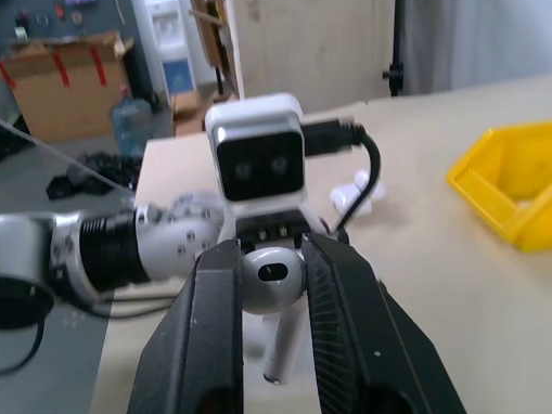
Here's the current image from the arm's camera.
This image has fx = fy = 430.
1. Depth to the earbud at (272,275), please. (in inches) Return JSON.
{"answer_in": 3.9}
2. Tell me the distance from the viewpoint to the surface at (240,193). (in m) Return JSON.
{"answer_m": 0.198}
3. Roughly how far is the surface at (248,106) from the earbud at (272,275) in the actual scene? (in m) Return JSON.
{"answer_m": 0.114}
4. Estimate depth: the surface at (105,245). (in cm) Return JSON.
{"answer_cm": 27.7}
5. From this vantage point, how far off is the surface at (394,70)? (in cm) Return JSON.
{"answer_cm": 110.1}
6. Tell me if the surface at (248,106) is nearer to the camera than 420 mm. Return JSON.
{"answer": true}
